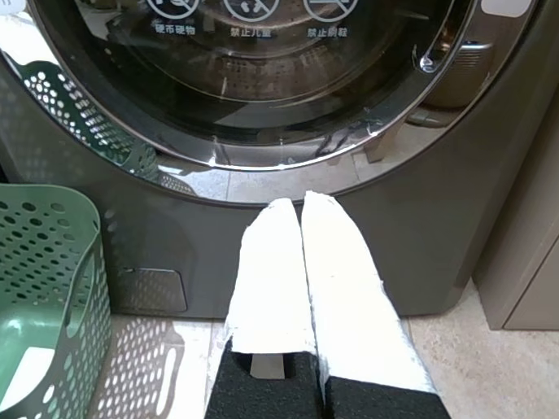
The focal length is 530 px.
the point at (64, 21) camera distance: 19.8 inches
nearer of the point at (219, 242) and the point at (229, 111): the point at (229, 111)
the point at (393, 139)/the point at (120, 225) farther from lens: the point at (120, 225)
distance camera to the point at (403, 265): 30.7 inches
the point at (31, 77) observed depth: 21.4 inches
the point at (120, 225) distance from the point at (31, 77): 9.2 inches
